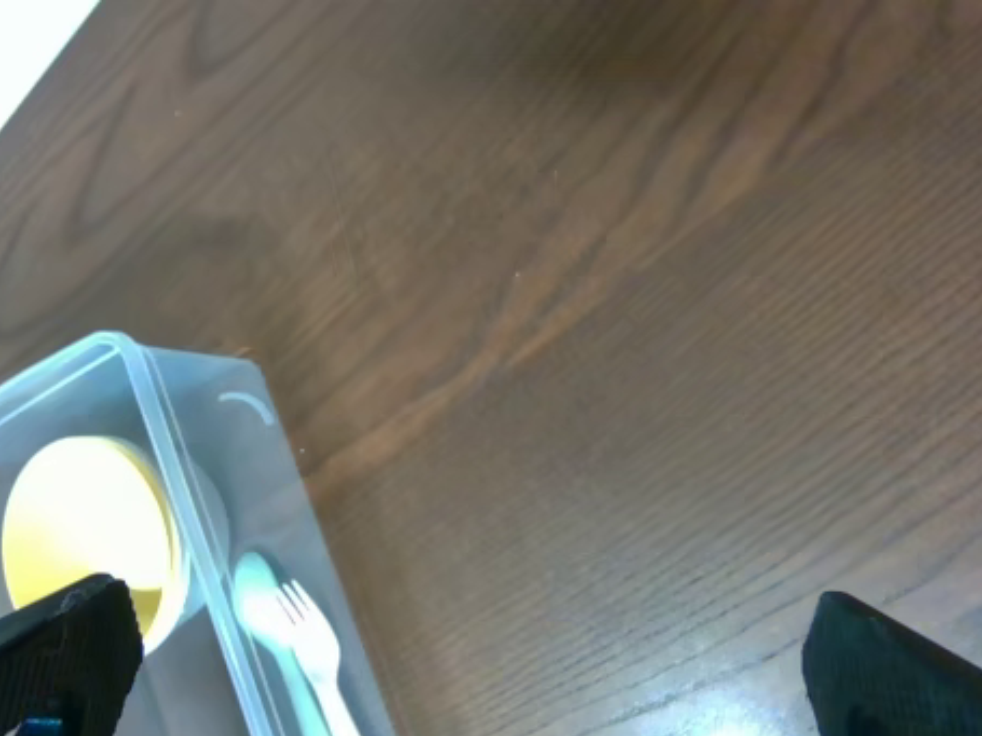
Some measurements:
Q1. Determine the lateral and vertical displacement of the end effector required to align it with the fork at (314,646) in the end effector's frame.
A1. left by 8.1 centimetres / down by 21.3 centimetres

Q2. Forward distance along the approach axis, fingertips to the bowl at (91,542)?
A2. 22.1 centimetres

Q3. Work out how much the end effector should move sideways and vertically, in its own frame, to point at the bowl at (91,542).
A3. left by 19.3 centimetres / down by 15.3 centimetres

